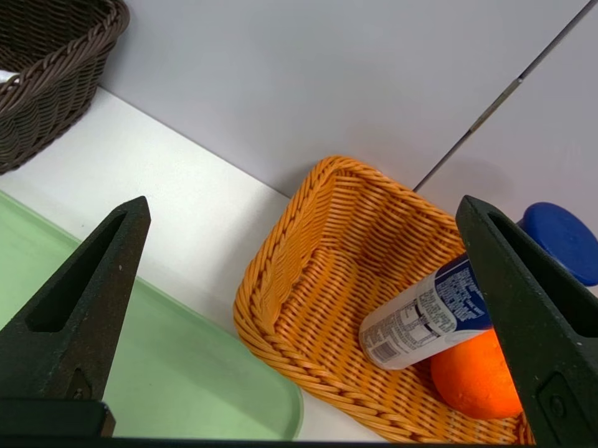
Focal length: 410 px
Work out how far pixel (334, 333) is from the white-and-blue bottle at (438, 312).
Approximately 4.1 inches
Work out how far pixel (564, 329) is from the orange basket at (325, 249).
Approximately 12.3 inches
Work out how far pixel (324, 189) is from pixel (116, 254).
Approximately 10.3 inches
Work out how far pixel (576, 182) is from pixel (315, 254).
Approximately 8.2 inches
